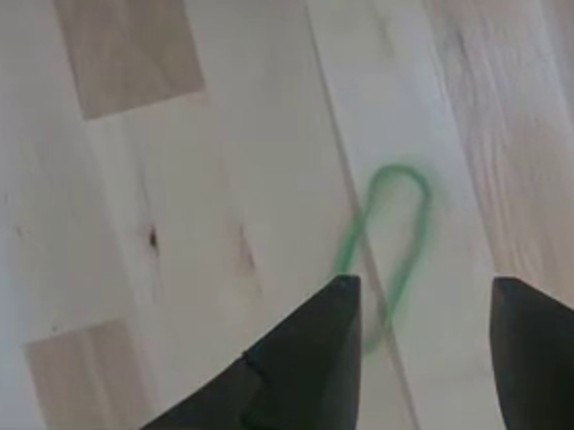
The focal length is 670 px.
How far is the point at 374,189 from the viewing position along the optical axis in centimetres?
25.0

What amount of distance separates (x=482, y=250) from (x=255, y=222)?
8.7 cm

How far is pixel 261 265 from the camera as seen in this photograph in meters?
0.254

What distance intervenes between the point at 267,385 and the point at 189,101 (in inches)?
7.71

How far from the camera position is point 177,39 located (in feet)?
0.825

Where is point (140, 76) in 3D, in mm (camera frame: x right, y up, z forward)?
(-54, 52, 253)

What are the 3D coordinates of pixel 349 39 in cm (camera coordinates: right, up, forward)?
(2.4, 6.6, 24.8)

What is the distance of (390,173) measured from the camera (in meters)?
0.249

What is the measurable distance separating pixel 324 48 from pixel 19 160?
0.121m

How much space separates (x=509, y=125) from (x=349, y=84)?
0.063m

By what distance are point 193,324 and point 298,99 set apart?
0.093 metres

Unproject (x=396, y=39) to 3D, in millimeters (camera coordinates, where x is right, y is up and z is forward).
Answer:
(42, 67, 247)

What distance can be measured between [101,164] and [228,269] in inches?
2.40

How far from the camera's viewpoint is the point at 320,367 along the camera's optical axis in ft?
0.239

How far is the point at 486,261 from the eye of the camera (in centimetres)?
24.9

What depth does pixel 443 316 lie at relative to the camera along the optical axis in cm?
25.1

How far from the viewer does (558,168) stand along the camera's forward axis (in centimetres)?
24.5

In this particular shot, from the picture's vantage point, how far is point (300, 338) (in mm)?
81
